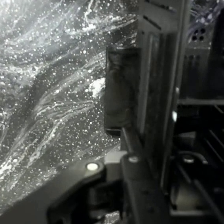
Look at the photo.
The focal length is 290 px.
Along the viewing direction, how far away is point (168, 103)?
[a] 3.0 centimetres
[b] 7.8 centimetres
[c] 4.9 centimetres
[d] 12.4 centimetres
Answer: [d]
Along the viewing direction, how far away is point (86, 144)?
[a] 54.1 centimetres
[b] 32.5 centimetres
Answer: [b]
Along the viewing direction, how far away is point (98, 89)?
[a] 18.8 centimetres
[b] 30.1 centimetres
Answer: [b]
